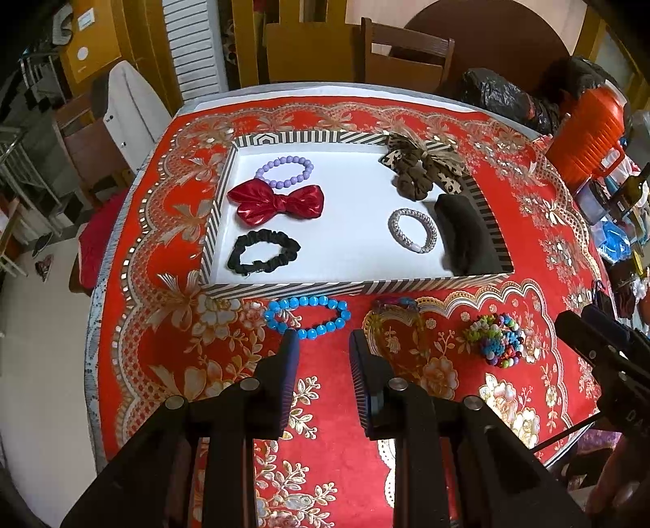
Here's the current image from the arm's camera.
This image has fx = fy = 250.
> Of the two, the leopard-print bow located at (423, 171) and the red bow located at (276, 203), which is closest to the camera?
The red bow.
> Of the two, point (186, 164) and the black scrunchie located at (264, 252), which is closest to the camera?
The black scrunchie located at (264, 252).
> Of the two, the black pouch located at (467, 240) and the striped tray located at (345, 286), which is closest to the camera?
The striped tray.
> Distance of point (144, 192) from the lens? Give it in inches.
It's roughly 11.6 inches from the lens.
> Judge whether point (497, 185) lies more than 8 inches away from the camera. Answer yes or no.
yes
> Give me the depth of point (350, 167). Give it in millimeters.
Looks like 326 millimeters.
